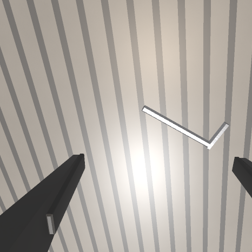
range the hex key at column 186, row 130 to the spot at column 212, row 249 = 18.0 cm.
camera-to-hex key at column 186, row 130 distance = 21.0 cm.
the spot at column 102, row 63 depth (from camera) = 19.9 cm.
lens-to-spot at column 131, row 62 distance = 19.6 cm.
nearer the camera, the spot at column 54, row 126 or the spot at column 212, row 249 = The spot at column 54, row 126.
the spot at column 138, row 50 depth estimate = 19.1 cm.
